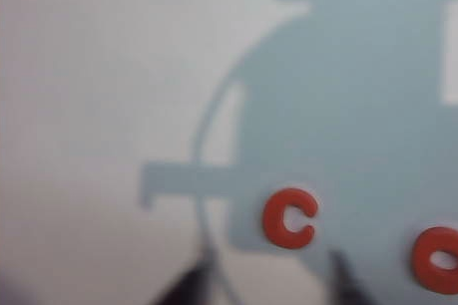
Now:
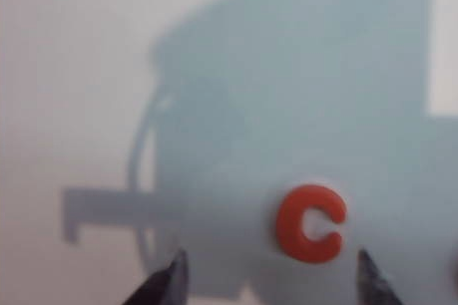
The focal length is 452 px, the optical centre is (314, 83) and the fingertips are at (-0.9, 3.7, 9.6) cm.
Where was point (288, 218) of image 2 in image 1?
[272, 214]
